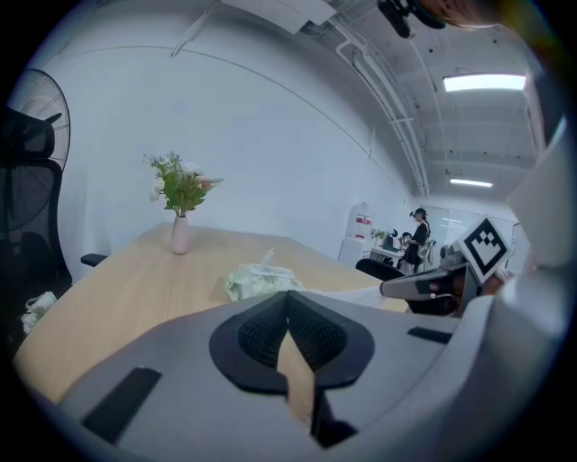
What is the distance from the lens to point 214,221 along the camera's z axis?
0.88 m

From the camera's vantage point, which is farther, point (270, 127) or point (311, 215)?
point (311, 215)

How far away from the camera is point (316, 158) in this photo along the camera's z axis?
126.0 cm

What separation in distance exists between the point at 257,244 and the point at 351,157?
1612 millimetres

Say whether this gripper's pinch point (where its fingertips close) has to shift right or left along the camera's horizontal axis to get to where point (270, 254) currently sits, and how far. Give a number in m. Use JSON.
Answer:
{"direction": "left", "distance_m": 0.048}

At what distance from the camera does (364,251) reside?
1533 millimetres

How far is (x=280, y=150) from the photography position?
41.44 inches

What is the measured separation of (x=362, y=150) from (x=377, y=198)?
858mm

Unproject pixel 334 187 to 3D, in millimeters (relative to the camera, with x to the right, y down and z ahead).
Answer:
(521, -462, 1449)

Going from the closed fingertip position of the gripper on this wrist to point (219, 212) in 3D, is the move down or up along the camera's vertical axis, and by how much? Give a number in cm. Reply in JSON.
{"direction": "up", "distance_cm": 16.4}

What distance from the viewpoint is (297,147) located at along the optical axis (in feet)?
3.71

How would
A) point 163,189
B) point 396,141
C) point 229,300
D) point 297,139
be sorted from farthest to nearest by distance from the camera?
point 396,141
point 297,139
point 163,189
point 229,300

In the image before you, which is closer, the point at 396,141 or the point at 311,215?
the point at 311,215

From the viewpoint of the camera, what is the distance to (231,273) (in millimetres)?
306

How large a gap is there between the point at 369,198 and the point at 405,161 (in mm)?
2608

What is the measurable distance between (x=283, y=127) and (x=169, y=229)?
1.15 m

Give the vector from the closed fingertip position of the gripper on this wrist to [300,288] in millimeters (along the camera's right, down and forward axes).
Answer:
(21, 82, 181)

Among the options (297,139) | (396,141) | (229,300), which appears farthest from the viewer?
(396,141)

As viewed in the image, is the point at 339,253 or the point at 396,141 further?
the point at 396,141

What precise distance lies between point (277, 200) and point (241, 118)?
2.340 feet

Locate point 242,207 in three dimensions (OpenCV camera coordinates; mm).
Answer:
(-333, -158, 978)

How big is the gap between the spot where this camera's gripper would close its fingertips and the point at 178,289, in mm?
282

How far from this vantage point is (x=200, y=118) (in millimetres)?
688

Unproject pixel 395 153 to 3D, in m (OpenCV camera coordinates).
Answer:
(2.452, -1.696, 2.387)

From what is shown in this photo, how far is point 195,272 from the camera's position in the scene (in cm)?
31.5

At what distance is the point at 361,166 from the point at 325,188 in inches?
32.34

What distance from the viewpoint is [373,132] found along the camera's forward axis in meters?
1.79
